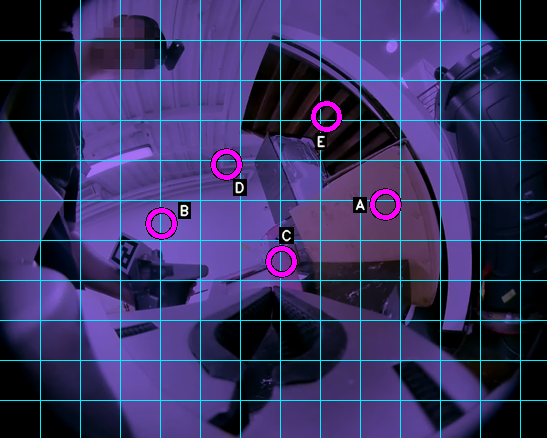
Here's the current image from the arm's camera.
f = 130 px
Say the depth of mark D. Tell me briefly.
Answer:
It's roughly 2.29 m from the lens.
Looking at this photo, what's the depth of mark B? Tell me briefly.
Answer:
About 2.14 m from the camera.
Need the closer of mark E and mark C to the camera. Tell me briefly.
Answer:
Mark C, by the look of it.
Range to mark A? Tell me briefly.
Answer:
0.27 m, roughly.
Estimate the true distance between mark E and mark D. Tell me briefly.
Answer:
That's roughly 1.89 m.
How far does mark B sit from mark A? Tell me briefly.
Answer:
~3.15 m
